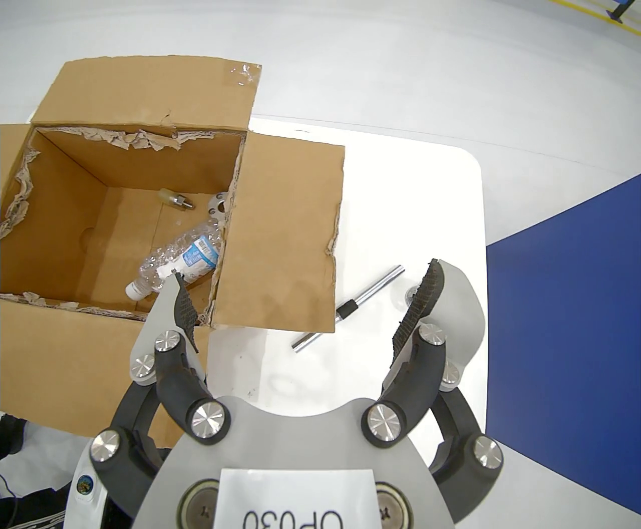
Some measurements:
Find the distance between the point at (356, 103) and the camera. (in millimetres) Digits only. 1301
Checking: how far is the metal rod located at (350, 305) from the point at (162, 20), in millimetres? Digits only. 2212
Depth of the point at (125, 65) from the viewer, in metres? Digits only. 0.308
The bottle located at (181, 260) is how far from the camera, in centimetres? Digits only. 35.4
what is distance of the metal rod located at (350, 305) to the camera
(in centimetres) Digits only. 38.8
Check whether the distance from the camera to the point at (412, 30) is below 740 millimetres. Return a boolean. false
